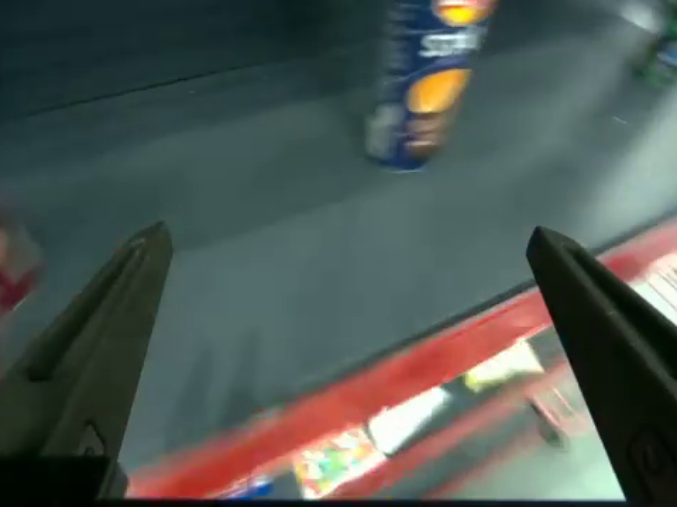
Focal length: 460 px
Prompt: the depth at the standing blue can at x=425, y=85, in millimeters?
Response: 375 mm

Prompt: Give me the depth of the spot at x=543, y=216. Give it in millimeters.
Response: 406 mm

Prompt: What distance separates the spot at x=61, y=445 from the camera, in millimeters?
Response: 68 mm

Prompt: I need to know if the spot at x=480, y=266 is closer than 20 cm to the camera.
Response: no

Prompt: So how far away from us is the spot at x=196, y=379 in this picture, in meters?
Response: 0.289 m

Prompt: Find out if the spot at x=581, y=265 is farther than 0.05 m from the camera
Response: yes

